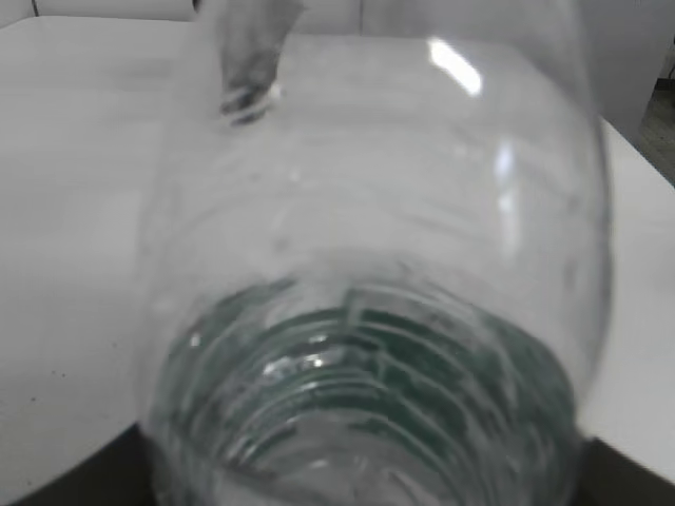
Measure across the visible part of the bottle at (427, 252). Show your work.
Physical span ≈ 22.9 cm
Edges: (142, 252), (609, 252)
Span in the image = 609 − 142 = 467 px
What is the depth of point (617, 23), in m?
0.58
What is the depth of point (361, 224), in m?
0.27
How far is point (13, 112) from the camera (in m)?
0.37
